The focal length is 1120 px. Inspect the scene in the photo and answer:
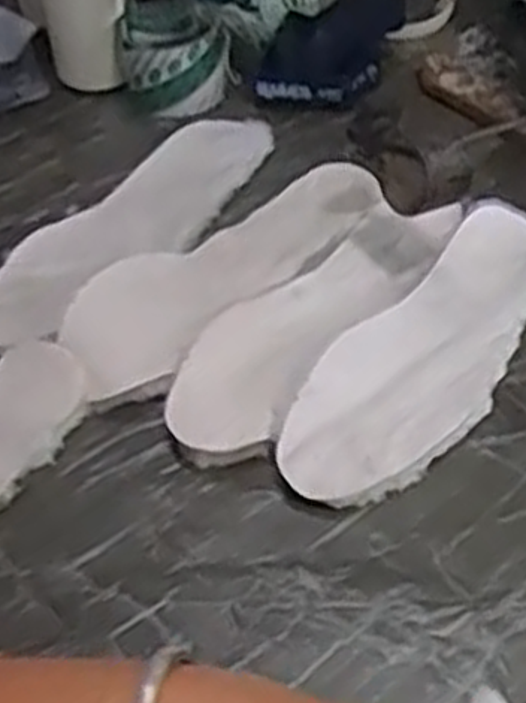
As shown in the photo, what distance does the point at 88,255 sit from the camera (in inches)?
30.14

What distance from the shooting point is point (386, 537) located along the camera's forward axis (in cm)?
60.0

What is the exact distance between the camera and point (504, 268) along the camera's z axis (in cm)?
71.7

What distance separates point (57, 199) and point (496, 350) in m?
0.340

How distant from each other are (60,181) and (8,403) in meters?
0.232

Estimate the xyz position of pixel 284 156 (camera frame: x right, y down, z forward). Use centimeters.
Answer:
(1.8, -14.5, 86.6)

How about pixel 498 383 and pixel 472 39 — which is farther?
pixel 472 39

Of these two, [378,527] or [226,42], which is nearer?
[378,527]

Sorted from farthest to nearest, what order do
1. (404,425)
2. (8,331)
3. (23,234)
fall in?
(23,234) > (8,331) > (404,425)

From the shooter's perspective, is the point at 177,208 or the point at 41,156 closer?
the point at 177,208

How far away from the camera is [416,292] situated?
0.701m

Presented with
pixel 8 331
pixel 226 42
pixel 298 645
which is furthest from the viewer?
pixel 226 42

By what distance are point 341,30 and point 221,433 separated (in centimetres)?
39.3

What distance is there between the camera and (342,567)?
590 mm

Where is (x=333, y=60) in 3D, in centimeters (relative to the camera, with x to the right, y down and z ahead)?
(5.7, -22.5, 90.1)

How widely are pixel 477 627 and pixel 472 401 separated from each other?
14.3cm

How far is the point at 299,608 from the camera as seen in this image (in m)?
0.576

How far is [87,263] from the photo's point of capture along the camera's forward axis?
756 mm

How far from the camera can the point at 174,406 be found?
0.673 m

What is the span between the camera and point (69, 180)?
85.3 centimetres

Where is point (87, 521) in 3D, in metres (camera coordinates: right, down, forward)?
(-0.097, 0.095, 0.633)

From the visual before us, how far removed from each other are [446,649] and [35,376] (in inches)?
11.74

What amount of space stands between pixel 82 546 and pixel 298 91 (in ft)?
1.403
